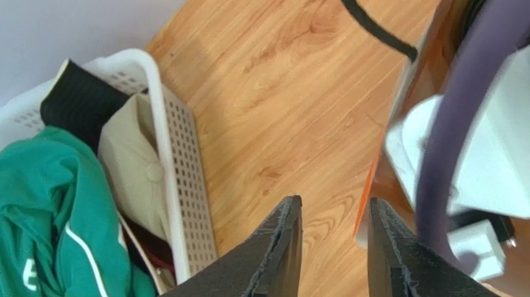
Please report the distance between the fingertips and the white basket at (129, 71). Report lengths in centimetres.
43.3
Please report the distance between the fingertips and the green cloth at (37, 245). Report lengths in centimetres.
36.9
